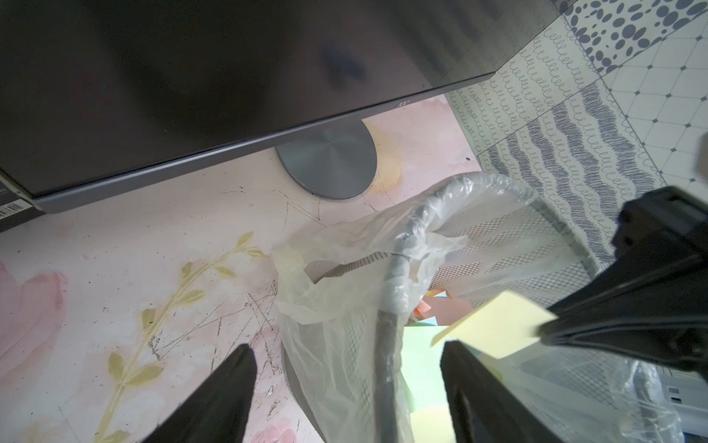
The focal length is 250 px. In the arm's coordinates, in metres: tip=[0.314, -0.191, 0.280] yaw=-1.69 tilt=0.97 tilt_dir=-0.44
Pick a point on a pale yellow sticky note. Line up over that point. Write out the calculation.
Pale yellow sticky note: at (497, 328)
Where the gripper would land: (260, 344)
Gap right in the picture: about 0.127 m
Gap up in the picture: about 0.012 m
Picture right, in the arm's axes = (cos(yaw), sin(yaw)) = (cos(-1.69), sin(-1.69)) = (-0.119, -0.993)
Picture up, in the arm's axes = (-sin(yaw), cos(yaw)) = (0.993, -0.119)
Move = gap right * picture right + gap up * picture up = 0.127 * (-0.119, -0.993) + 0.012 * (0.993, -0.119) = (-0.003, -0.128) m
New position = tip + move = (0.314, -0.191) + (-0.003, -0.128) = (0.311, -0.319) m
Length of the move = sqrt((-0.003)^2 + (-0.128)^2) = 0.128 m
Lined up already (within 0.02 m)? 0.128 >= 0.02, so no
